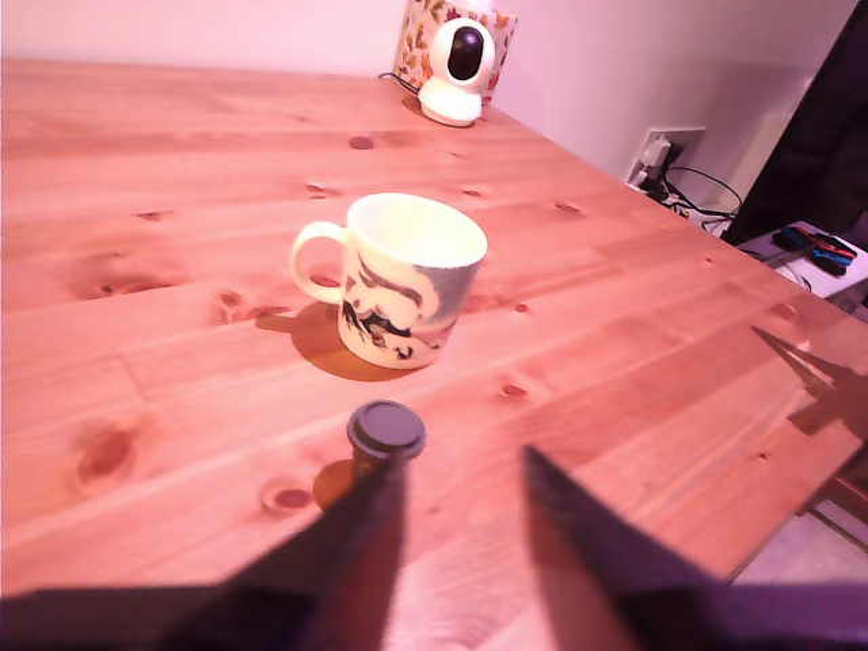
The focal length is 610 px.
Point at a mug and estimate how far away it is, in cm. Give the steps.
Position in the image: (389, 311)
Edges: (297, 236), (460, 306)
Apparent span = sqrt((460 - 297)^2 + (306 - 236)^2) = 177 px
True span ≈ 10.2 cm
Depth = focal length * true span / apparent span = 610 * 10.2 / 177 = 35.2 cm
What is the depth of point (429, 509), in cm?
30.0
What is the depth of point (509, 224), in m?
0.59
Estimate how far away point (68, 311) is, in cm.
34.6
